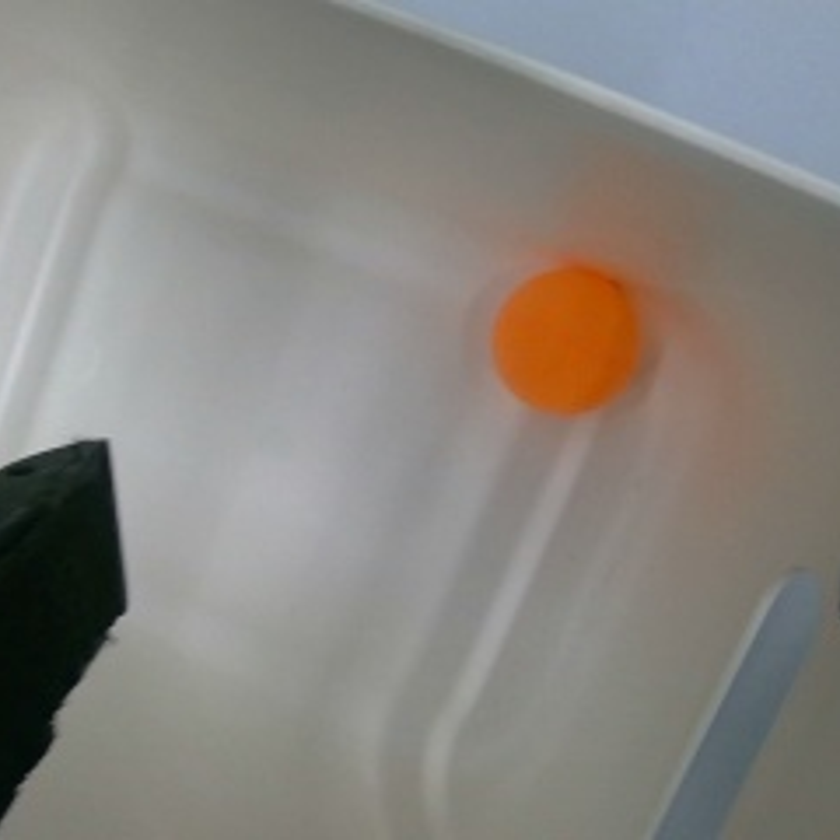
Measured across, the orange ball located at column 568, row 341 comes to 4.3 centimeters.
